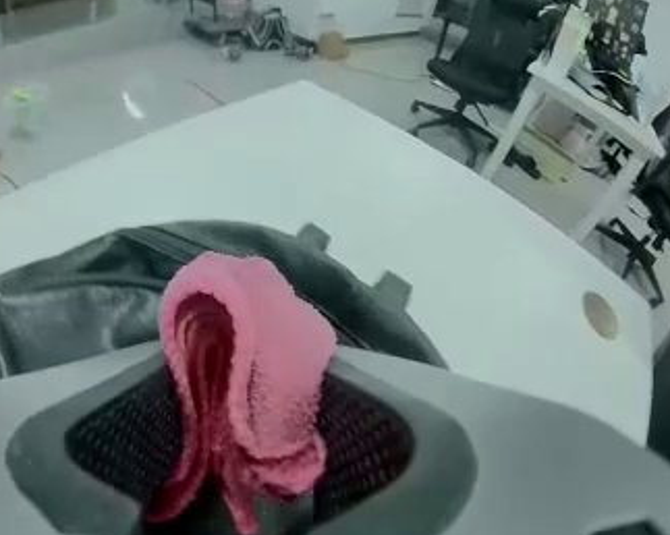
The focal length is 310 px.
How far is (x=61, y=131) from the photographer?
4.049 ft

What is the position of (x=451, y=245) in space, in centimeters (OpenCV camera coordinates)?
(11.6, -1.9, 32.2)

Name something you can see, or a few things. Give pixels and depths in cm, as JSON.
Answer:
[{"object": "cloth", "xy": [241, 388], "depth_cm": 8.5}]

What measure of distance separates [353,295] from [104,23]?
4.024 meters

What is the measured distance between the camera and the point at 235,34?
226.1cm

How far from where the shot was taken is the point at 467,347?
262mm

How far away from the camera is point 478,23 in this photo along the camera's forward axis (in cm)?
179.9

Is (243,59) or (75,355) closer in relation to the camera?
(75,355)

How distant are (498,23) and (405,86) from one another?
3.077 ft

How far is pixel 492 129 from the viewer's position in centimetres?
214.3

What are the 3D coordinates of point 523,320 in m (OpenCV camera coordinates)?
(0.174, 0.053, 0.292)

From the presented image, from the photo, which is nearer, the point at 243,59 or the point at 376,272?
the point at 376,272

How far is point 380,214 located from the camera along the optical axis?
1.055 ft

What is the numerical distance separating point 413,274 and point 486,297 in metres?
0.073

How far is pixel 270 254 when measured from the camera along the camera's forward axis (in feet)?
0.649

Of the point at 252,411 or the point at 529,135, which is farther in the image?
the point at 529,135

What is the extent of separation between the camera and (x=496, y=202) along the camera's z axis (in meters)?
0.384

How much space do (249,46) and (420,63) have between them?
6.152 feet
